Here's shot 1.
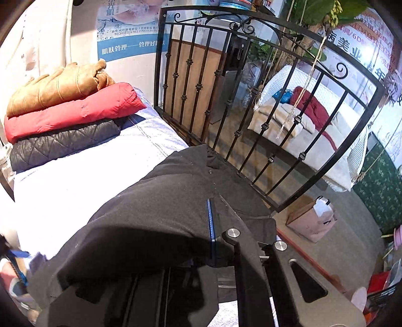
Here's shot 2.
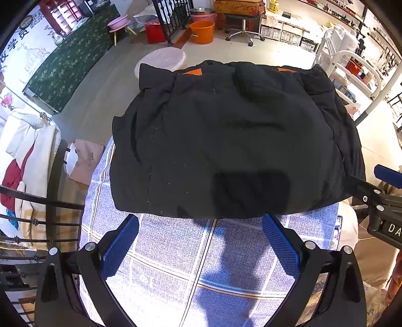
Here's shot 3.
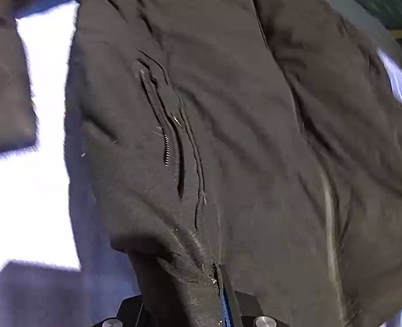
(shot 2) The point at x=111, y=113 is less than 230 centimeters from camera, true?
yes
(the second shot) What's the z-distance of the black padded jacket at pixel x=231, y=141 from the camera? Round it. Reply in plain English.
It's 18 centimeters away.
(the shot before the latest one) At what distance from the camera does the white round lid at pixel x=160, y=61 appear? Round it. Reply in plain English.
I'd estimate 71 centimeters.
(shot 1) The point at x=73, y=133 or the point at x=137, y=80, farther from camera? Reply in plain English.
The point at x=137, y=80 is more distant.
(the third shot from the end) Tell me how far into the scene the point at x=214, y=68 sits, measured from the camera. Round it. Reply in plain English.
Looks like 73 centimeters.
